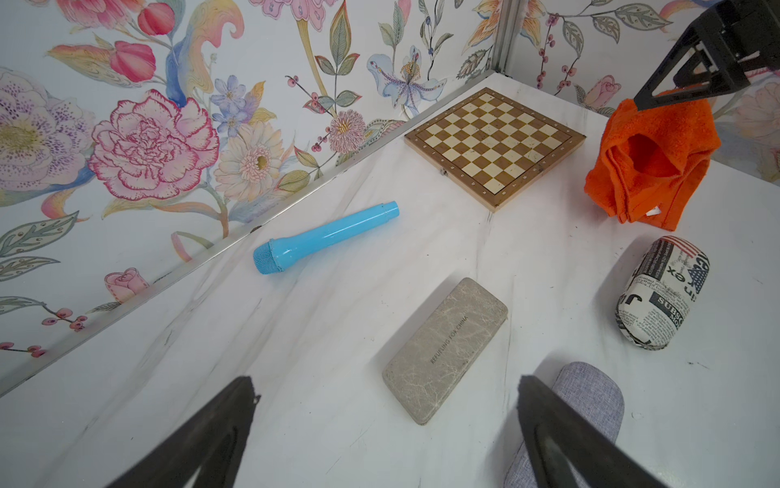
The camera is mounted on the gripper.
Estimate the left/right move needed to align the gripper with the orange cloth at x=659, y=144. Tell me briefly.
Just about 0.332 metres to the right.
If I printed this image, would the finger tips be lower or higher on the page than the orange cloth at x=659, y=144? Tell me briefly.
In the image, the finger tips appear lower than the orange cloth at x=659, y=144.
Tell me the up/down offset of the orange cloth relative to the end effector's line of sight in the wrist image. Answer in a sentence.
The orange cloth is 0.033 metres up.
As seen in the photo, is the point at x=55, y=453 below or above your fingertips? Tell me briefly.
The point at x=55, y=453 appears below the fingertips in the photo.
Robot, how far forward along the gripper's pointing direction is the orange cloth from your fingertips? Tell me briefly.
Still 0.281 metres.
